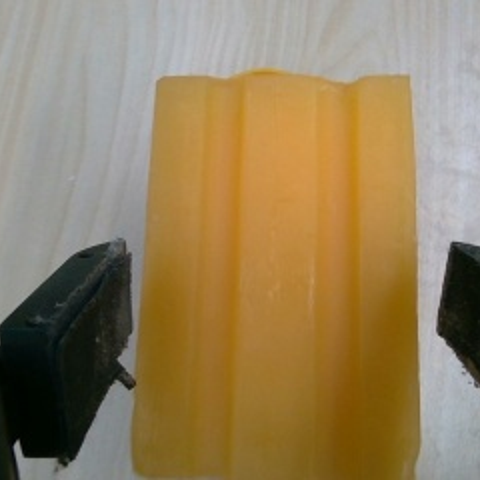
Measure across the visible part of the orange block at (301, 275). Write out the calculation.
Physical size: about 6.9 cm
Edge pixels: (145, 275), (415, 275)
Size in pixels = 415 - 145 = 270 px
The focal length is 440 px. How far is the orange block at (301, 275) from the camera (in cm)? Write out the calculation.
Distance = focal length * physical size / size in pixels = 440 * 6.9 / 270 = 11.2 cm
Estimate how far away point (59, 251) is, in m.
0.203
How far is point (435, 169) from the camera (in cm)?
19.9
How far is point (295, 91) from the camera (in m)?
0.117
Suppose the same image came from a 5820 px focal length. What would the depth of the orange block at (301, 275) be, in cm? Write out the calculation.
Distance = focal length * physical size / size in pixels = 5820 * 6.9 / 270 = 148.7 cm
